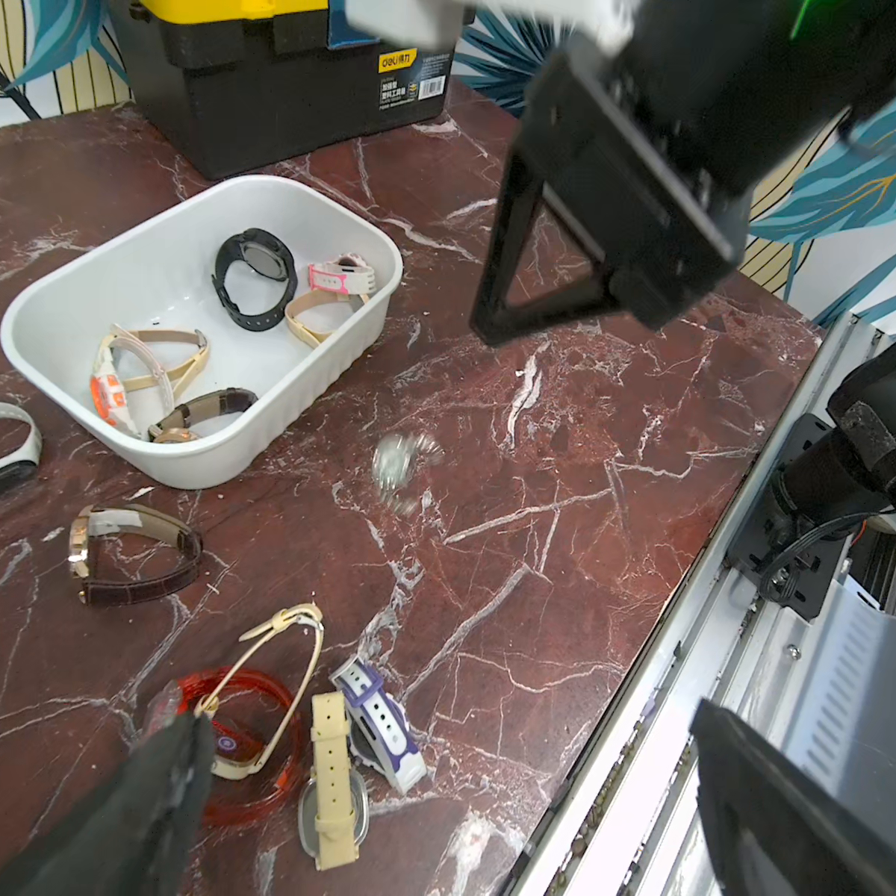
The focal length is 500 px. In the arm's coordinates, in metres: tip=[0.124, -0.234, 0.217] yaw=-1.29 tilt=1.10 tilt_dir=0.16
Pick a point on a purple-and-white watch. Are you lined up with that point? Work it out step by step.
Purple-and-white watch: pixel (374, 711)
Spot straight below the gripper: (359, 788)
Gap right in the image ≈ 0.002 m
Gap up in the image ≈ 0.030 m
Image right, in the arm's axes = (cos(yaw), sin(yaw)) = (cos(-1.29), sin(-1.29)) = (0.277, -0.961)
Image up, in the arm's axes = (-sin(yaw), cos(yaw)) = (0.961, 0.277)
Move = gap right * image right + gap up * image up = 0.002 * (0.277, -0.961) + 0.030 * (0.961, 0.277) = (0.029, 0.006) m
Goal = tip + move = (0.124, -0.234) + (0.029, 0.006) = (0.153, -0.228) m
Length of the move = sqrt(0.029^2 + 0.006^2) = 0.030 m
Lined up (within 0.02 m)? 0.030 >= 0.02, so no
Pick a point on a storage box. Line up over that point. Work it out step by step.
Storage box: pixel (140, 281)
Spot straight below the gripper: (359, 788)
Gap right in the image ≈ -0.190 m
Gap up in the image ≈ 0.292 m
Image right, in the arm's axes = (cos(yaw), sin(yaw)) = (cos(-1.29), sin(-1.29)) = (0.277, -0.961)
Image up, in the arm's axes = (-sin(yaw), cos(yaw)) = (0.961, 0.277)
Move = gap right * image right + gap up * image up = -0.190 * (0.277, -0.961) + 0.292 * (0.961, 0.277) = (0.228, 0.263) m
Goal = tip + move = (0.124, -0.234) + (0.228, 0.263) = (0.352, 0.029) m
Length of the move = sqrt(0.228^2 + 0.263^2) = 0.348 m
Lined up before moving (within 0.02 m)? 0.348 >= 0.02, so no
